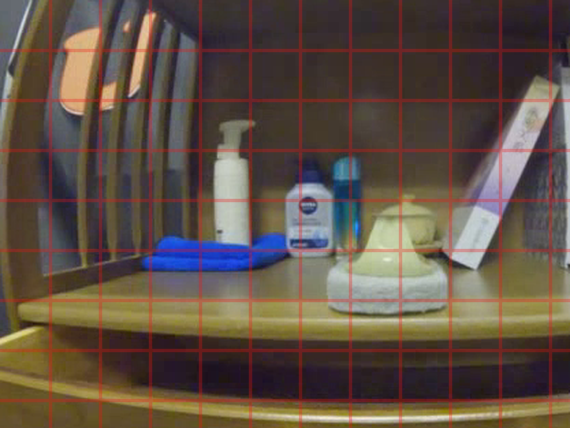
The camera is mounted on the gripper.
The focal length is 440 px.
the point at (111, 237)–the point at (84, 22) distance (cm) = 106.4
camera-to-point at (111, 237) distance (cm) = 44.5
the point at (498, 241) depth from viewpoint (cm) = 52.9
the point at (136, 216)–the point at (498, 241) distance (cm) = 45.7
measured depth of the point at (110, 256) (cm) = 44.8
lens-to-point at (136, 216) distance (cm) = 49.5
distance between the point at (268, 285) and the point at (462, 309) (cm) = 17.7
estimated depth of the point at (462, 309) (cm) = 24.2
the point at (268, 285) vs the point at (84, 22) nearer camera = point at (268, 285)
